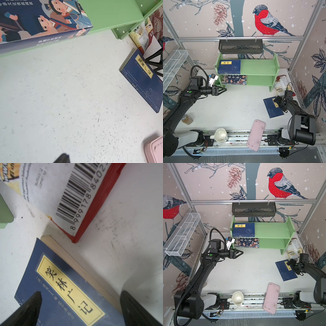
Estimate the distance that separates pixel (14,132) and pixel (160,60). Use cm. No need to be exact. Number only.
41
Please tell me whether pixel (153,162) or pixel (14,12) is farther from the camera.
pixel (153,162)
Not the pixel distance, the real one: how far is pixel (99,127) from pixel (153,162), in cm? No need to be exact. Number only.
17
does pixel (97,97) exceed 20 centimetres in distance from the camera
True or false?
True
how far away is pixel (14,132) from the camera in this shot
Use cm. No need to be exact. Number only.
32
